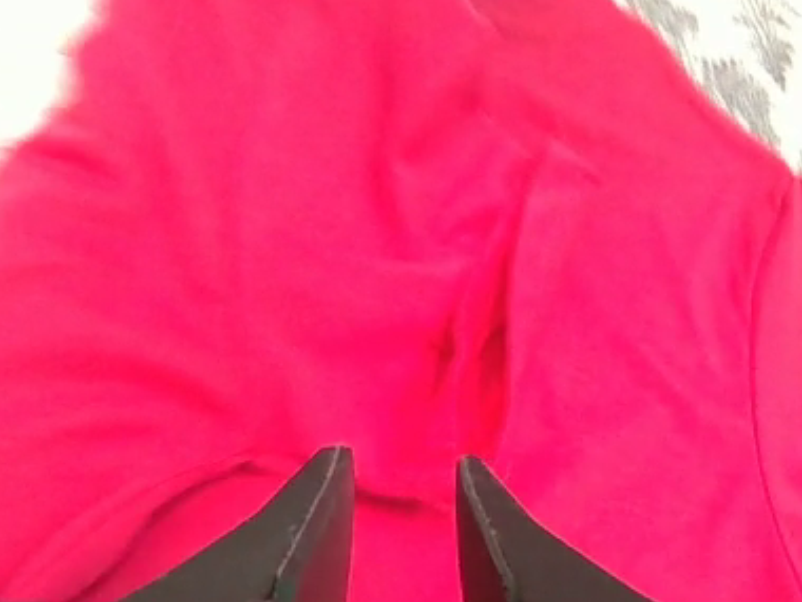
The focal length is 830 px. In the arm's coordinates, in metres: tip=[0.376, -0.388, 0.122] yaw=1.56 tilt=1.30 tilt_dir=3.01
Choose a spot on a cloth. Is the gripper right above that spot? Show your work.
Cloth: pixel (402, 203)
Going straight down, the gripper lands at: (261, 555)
Offset right in the picture ≈ 0.040 m
Offset up in the picture ≈ 0.123 m
Picture right, in the arm's axes = (cos(yaw), sin(yaw)) = (cos(1.56), sin(1.56)) = (0.011, 1.000)
Picture up, in the arm's axes = (-sin(yaw), cos(yaw)) = (-1.000, 0.011)
Move = offset right * picture right + offset up * picture up = 0.040 * (0.011, 1.000) + 0.123 * (-1.000, 0.011) = (-0.123, 0.041) m
Target = tip + move = (0.376, -0.388) + (-0.123, 0.041) = (0.253, -0.347) m
Length of the move = sqrt((-0.123)^2 + 0.041^2) = 0.130 m
Lined up (within 0.02 m)? 0.130 >= 0.02, so no
